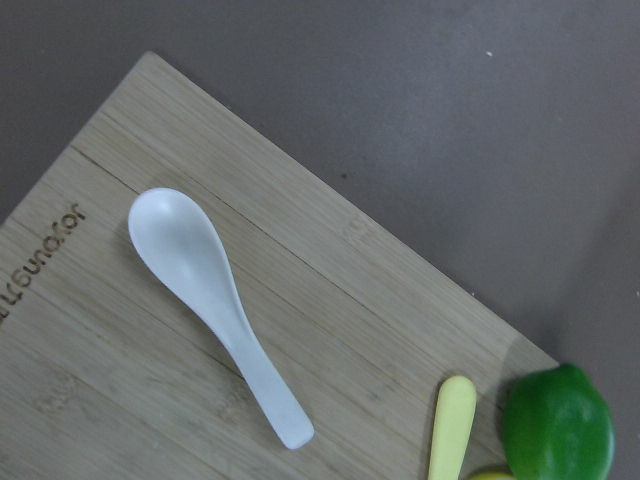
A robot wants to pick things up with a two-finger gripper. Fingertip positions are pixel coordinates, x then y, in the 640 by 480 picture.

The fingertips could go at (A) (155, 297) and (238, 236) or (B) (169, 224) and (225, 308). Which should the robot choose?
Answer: A

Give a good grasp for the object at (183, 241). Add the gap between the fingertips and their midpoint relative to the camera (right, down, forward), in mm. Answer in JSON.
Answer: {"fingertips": [[194, 346], [266, 297]], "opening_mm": 44, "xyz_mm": [-46, 43, 237]}

